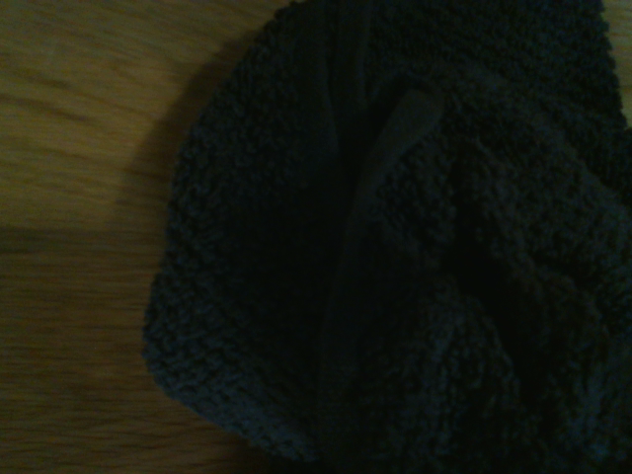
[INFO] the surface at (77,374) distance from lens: 0.164 meters
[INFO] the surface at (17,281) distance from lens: 0.159 meters
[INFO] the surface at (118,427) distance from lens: 0.167 meters
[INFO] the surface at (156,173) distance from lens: 0.166 meters
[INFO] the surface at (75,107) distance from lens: 0.161 meters
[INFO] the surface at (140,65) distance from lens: 0.163 meters
